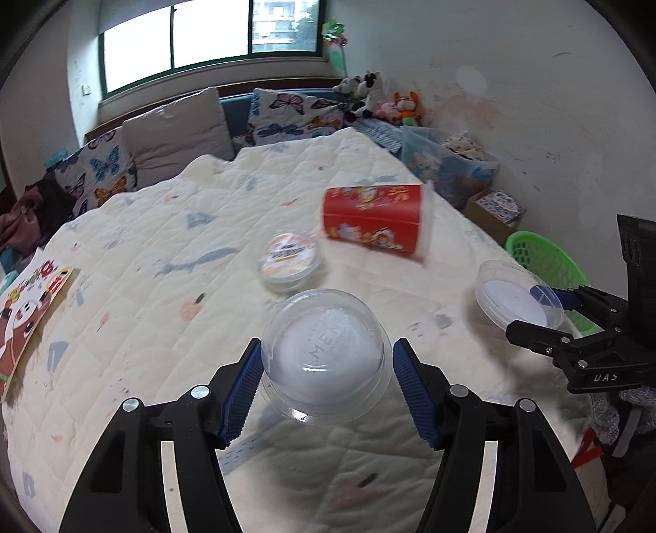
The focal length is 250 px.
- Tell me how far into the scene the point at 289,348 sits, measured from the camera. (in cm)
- Roughly 12.9 cm from the viewpoint.
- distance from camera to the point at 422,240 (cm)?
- Close to 23.9 cm.
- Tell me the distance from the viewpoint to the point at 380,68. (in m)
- It's about 1.234 m away.
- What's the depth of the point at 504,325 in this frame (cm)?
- I'd say 15.6 cm.
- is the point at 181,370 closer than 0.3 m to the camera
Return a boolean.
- True
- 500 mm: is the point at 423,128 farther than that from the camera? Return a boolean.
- True
